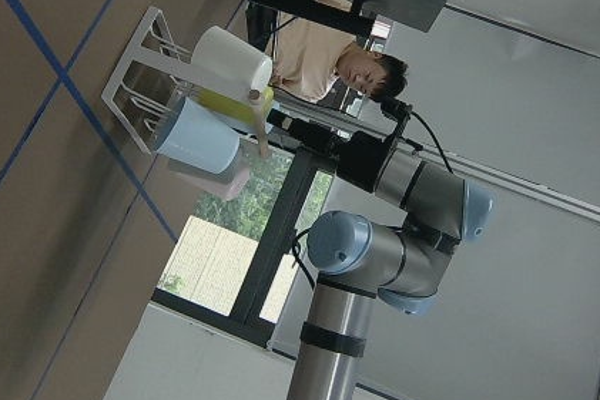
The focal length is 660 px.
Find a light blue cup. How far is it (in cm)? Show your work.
Position in the image: (190, 135)
Endpoints: (184, 162), (210, 111)
Span in the image = √((210 - 184)² + (162 - 111)²) = 57 px
Actual span ≈ 6.7 cm
Distance = focal length × actual span / span in the image = 660 × 6.7 / 57 = 77.6 cm
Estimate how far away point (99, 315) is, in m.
1.053
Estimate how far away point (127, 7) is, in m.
0.754
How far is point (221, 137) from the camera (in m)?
0.782
